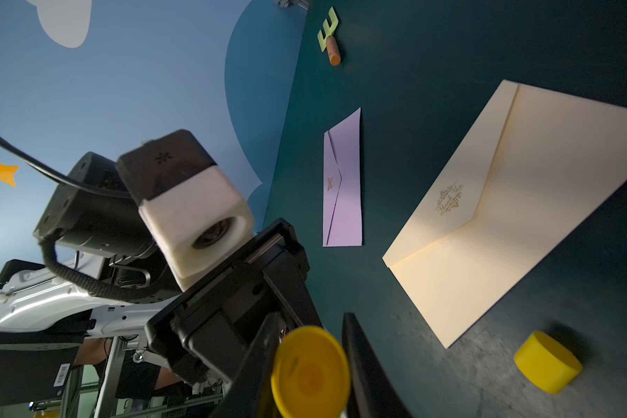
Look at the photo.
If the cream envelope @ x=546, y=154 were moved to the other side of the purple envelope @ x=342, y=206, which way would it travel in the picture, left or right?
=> Left
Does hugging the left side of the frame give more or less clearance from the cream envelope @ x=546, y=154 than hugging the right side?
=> More
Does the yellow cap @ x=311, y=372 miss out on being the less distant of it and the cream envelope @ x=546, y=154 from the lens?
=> No
